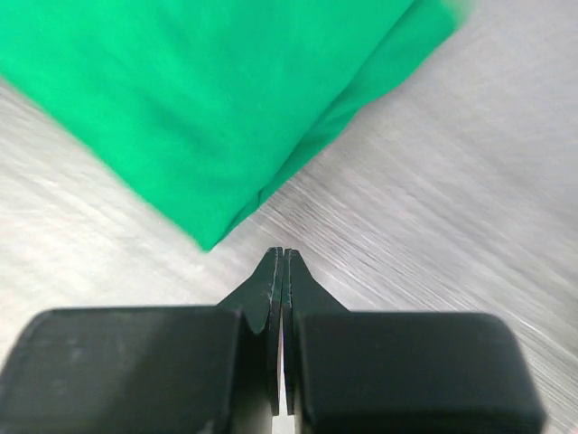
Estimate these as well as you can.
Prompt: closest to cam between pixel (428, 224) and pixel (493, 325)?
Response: Pixel (493, 325)

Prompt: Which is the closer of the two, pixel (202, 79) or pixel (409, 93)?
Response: Pixel (202, 79)

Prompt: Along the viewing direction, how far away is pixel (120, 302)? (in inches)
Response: 8.0 in

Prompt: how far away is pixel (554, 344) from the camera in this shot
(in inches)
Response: 8.6 in

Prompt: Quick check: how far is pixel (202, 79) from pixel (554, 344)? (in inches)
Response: 10.1 in

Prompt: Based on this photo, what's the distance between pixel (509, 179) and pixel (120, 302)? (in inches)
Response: 9.4 in

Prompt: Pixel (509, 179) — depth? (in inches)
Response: 8.2 in

